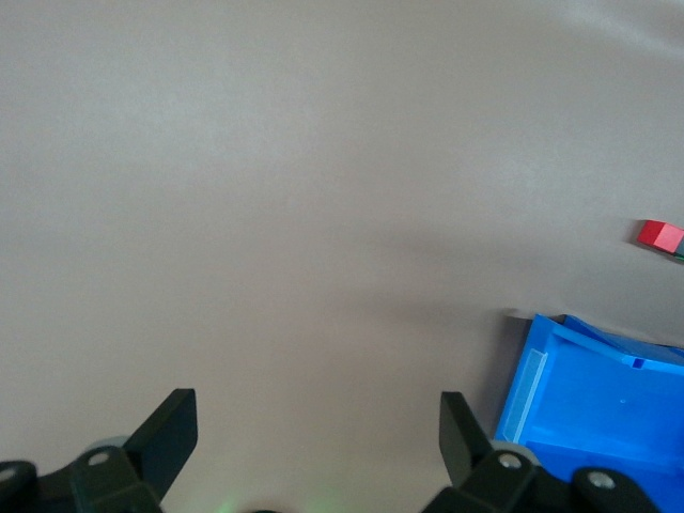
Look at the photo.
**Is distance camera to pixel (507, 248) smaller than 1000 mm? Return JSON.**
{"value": true}

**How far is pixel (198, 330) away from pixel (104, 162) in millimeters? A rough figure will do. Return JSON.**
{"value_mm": 274}

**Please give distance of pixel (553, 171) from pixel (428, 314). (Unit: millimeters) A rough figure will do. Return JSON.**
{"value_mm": 276}

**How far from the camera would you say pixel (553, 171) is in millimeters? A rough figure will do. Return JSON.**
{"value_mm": 595}

